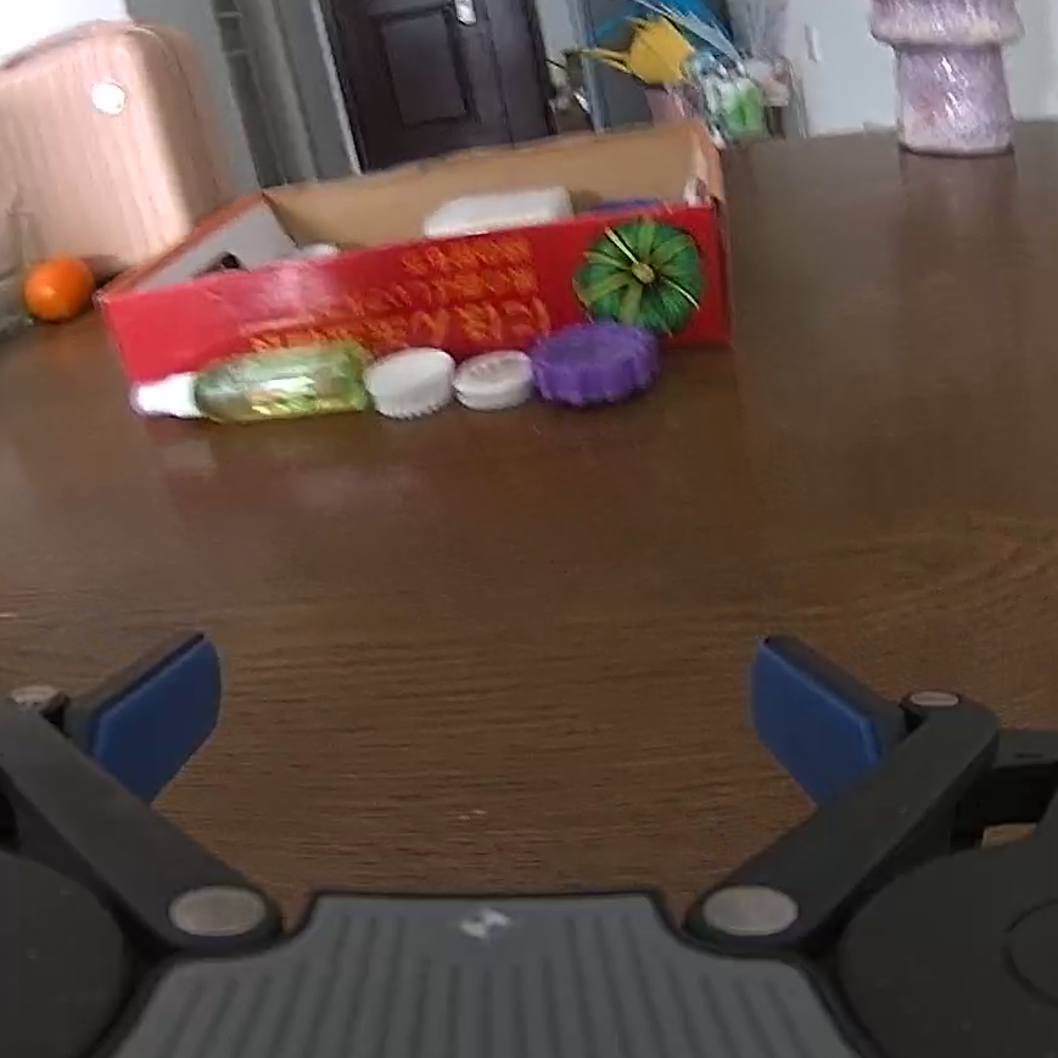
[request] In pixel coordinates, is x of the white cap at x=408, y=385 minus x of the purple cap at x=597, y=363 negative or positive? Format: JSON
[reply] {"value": "negative"}
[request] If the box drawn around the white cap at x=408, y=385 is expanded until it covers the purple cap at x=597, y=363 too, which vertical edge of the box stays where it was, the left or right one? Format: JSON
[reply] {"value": "left"}
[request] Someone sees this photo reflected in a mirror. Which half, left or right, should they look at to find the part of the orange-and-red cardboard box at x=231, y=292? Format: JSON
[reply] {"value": "right"}
